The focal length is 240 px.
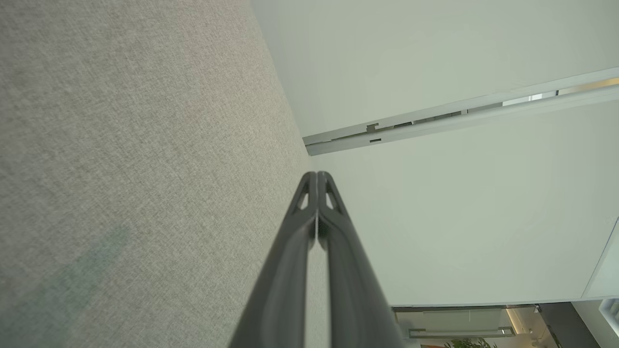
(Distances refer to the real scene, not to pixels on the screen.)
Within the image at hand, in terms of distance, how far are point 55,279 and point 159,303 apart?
0.196 feet

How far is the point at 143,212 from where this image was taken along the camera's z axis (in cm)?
14.5

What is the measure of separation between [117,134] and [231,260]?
0.441ft

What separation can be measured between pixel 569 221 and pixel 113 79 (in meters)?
1.116

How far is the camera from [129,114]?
0.480 feet

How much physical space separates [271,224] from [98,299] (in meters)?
0.174

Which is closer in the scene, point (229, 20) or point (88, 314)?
point (88, 314)

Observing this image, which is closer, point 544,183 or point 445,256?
point 544,183

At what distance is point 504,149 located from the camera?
643 millimetres

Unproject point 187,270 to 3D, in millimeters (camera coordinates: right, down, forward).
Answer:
(-89, 78, 167)

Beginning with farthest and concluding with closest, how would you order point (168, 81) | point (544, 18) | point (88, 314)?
point (544, 18) > point (168, 81) > point (88, 314)

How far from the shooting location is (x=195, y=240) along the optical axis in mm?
176

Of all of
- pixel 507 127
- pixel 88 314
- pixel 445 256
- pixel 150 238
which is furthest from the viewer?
pixel 445 256

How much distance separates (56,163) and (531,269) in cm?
124.9

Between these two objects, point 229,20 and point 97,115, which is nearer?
point 97,115

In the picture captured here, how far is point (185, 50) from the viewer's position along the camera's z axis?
201mm

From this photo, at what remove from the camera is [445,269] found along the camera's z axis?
89.5 centimetres

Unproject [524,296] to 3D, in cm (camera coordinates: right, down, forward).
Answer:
(86.5, 53.7, 89.8)

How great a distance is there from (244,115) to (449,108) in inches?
23.28

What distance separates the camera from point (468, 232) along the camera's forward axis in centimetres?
79.3

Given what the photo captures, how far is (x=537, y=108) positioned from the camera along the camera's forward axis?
581 mm

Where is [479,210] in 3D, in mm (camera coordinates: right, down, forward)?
(543, 147, 742)

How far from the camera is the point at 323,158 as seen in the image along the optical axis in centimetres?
79.9
